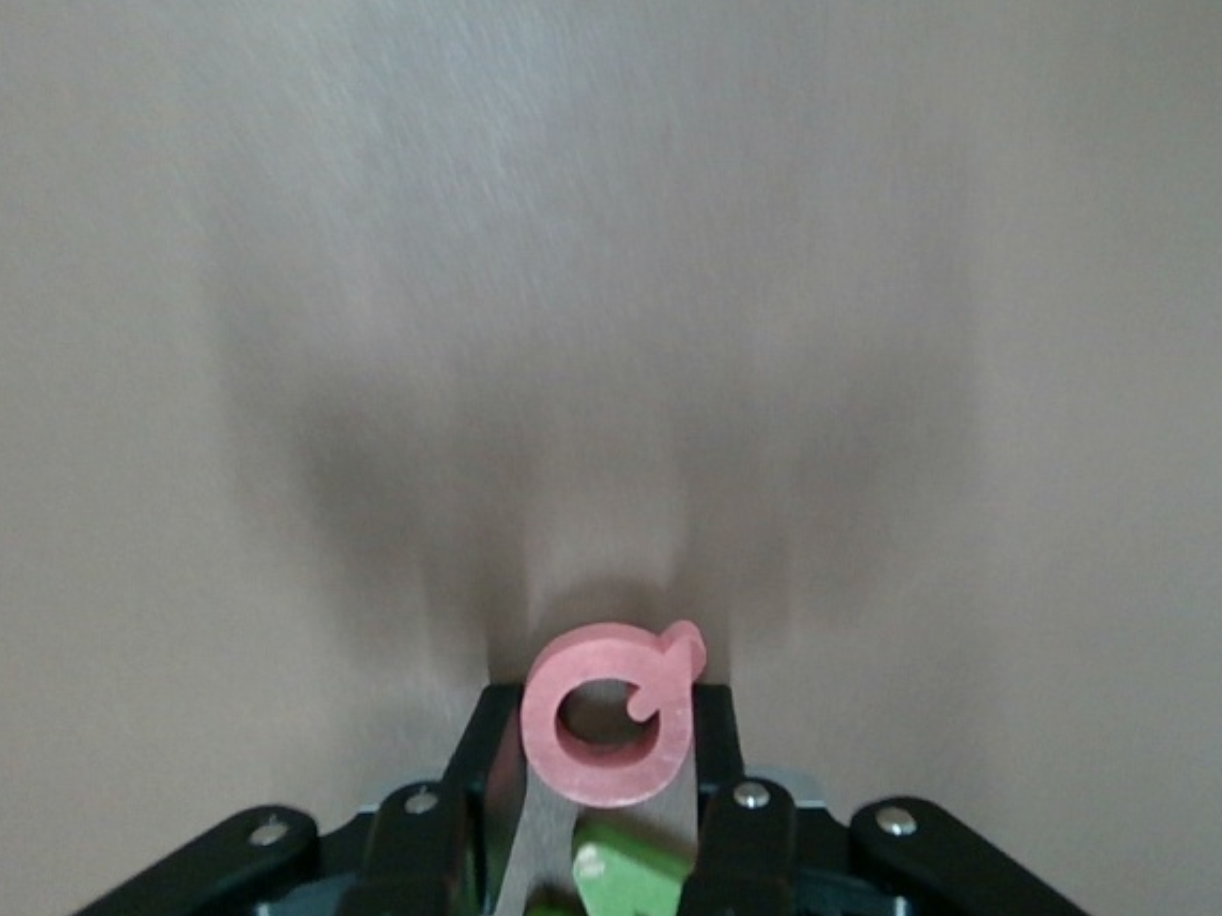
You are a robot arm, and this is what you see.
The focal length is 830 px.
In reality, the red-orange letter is three centimetres wide.
